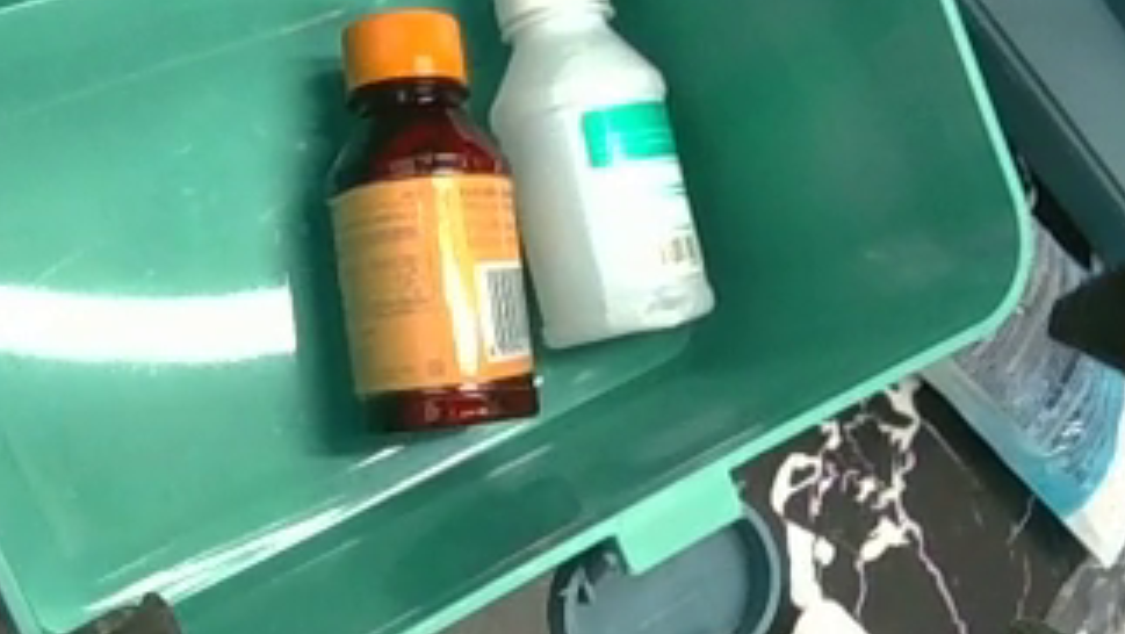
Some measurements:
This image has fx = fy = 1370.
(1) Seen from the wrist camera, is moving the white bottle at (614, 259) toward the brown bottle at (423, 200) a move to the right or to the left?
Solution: Left
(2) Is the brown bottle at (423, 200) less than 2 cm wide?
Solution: No
